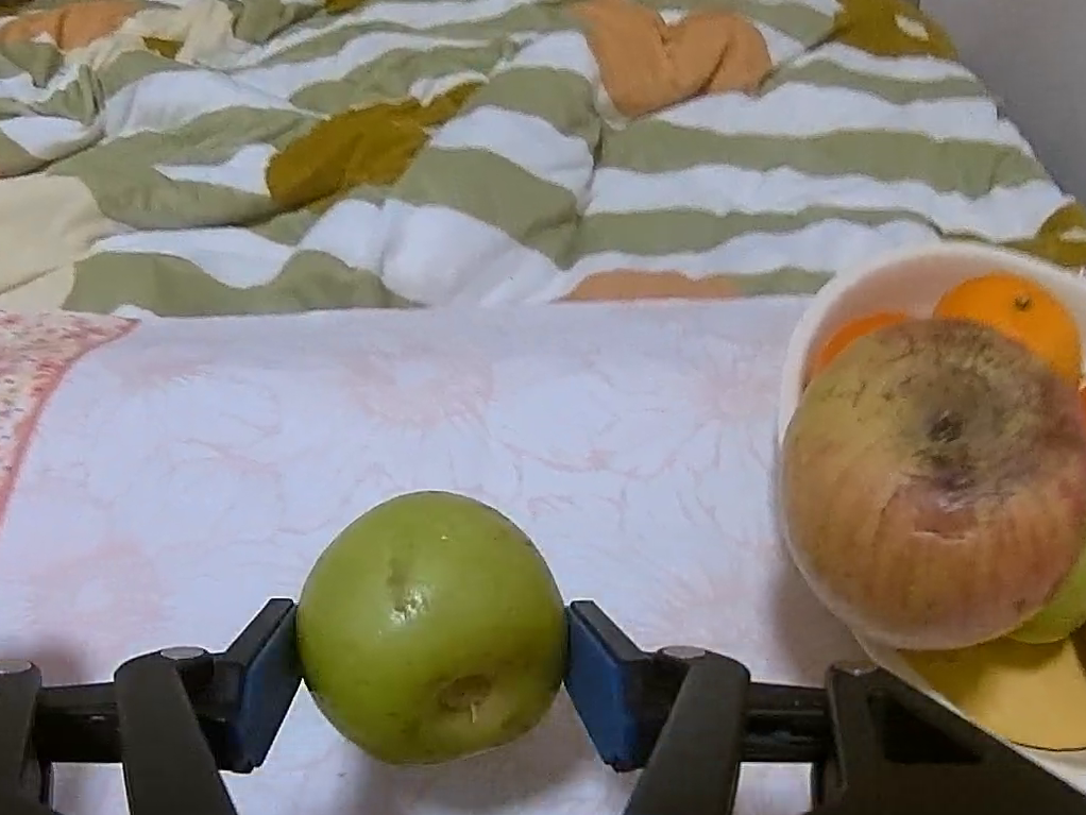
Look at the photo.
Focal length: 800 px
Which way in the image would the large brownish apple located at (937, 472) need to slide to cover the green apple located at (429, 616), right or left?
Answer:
Left
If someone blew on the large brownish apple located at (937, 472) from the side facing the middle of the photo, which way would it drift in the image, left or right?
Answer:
Right
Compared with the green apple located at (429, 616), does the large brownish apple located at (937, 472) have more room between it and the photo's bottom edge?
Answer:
Yes
